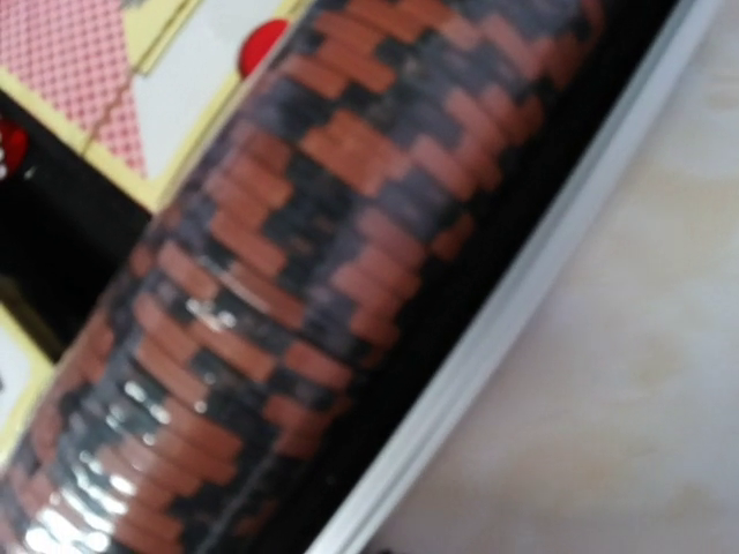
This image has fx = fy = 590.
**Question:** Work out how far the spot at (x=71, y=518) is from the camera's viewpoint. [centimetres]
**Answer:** 11.4 cm.

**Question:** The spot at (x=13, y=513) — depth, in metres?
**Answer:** About 0.120 m.

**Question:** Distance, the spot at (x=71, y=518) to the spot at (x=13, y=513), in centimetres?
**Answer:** Somewhere around 2.0 cm.

